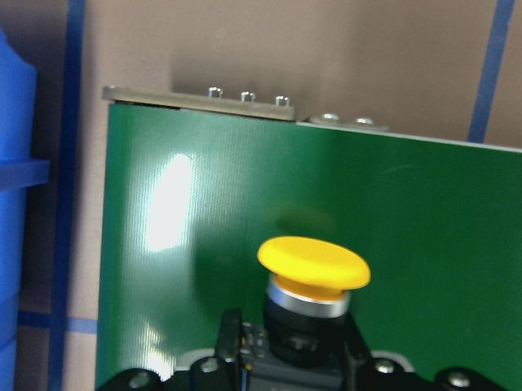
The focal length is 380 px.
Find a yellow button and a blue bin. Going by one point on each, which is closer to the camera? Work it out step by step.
Yellow button: pixel (320, 268), depth ≈ 14.3 cm
Blue bin: pixel (17, 73), depth ≈ 18.9 cm
Comparison: 14.3 < 18.9
Answer: yellow button
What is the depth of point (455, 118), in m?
0.220
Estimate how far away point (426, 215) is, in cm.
16.0
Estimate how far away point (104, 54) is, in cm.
21.5
